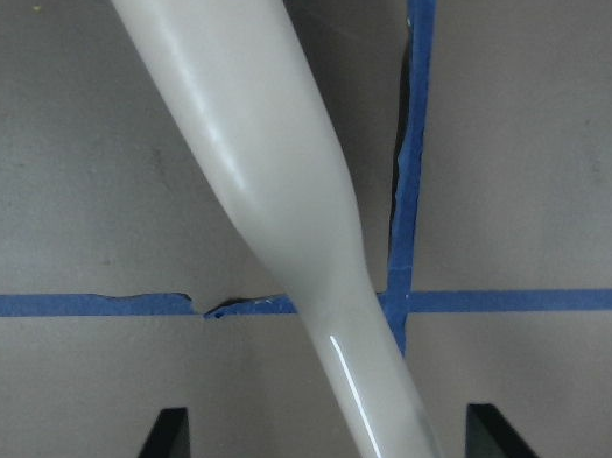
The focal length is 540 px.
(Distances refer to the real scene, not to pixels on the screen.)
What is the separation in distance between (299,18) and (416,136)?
0.059 m

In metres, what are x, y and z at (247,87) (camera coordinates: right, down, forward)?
(-0.015, -0.036, 0.138)

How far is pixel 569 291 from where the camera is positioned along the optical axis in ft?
0.739

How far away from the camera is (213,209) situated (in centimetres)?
20.4

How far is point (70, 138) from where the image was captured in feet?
0.629

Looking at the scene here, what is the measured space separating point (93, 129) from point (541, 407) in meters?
0.223

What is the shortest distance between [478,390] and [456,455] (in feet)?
0.119

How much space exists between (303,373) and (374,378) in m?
0.082

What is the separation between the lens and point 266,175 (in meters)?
0.146

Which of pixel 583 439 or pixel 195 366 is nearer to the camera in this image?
pixel 195 366

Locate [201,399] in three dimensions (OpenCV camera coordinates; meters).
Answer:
(-0.046, 0.074, 0.234)

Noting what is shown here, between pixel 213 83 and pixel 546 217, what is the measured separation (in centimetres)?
14.3

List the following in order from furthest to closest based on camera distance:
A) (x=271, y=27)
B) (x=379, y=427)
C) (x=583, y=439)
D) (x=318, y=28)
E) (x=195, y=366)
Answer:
(x=583, y=439) > (x=195, y=366) > (x=318, y=28) > (x=379, y=427) > (x=271, y=27)

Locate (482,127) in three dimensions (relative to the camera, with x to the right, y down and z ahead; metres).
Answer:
(0.064, -0.037, 0.199)

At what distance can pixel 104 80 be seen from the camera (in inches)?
7.31

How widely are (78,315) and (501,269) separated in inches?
6.79

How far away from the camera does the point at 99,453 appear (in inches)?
9.52

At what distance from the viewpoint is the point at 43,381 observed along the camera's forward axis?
227 millimetres

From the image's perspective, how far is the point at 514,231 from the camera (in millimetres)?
214

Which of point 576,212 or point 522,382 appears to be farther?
point 522,382

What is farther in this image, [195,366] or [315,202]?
[195,366]

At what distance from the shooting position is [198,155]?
14.8 cm

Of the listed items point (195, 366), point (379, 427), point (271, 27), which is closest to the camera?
point (271, 27)
